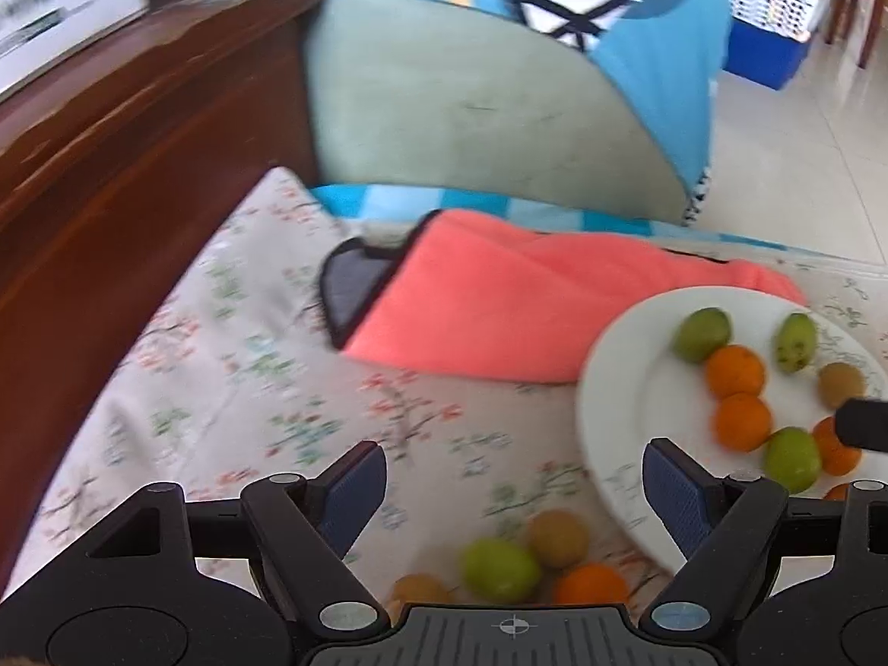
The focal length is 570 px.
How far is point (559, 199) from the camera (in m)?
0.452
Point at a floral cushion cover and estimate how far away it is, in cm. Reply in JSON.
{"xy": [248, 382], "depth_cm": 30.0}
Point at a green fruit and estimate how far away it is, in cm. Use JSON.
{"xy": [498, 567], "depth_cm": 21.2}
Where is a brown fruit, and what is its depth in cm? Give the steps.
Position in the image: (557, 537)
Endpoints: (525, 539), (591, 539)
Size in pixels = 591 - 525 = 66 px
Real size ≈ 2.7 cm
Depth = focal length × real size / size in pixels = 570 × 2.7 / 66 = 23.3 cm
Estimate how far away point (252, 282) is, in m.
0.328
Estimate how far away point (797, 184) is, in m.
1.152
